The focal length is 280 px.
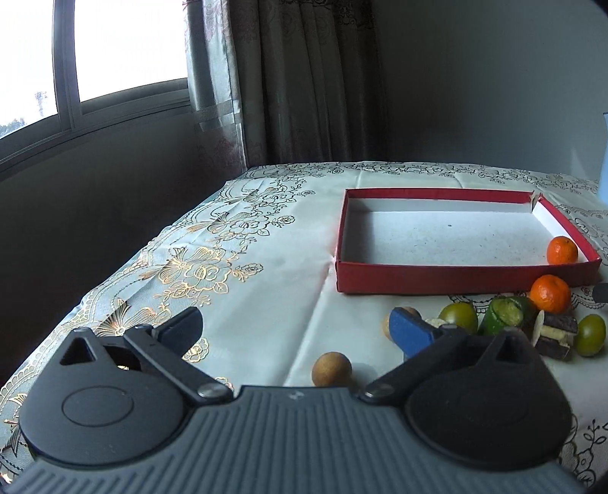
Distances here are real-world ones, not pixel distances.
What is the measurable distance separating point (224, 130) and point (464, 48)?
1.083 meters

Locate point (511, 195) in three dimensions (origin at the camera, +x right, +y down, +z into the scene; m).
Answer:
(0.327, -0.070, 0.335)

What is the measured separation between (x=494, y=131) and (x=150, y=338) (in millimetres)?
1348

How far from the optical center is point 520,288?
20.4cm

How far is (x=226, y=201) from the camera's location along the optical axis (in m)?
0.519

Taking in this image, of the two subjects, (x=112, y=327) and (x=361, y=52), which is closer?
(x=112, y=327)

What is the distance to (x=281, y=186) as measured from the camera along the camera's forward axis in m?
0.549

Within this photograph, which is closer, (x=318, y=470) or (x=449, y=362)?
(x=318, y=470)

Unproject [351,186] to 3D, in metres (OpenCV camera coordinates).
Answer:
(0.102, -0.101, 0.506)

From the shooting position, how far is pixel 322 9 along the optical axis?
2.408ft

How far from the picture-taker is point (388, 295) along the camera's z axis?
9.58 inches

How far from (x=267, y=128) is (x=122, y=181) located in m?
0.434

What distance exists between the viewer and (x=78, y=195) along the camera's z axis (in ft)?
1.884

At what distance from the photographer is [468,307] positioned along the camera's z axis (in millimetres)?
173

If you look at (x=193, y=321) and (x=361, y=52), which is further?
(x=361, y=52)

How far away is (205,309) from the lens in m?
0.254

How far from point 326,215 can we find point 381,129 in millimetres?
1062

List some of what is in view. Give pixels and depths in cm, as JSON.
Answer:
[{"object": "small brown round fruit", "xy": [331, 369], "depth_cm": 16.3}, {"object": "red tray", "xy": [436, 283], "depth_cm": 22.3}]
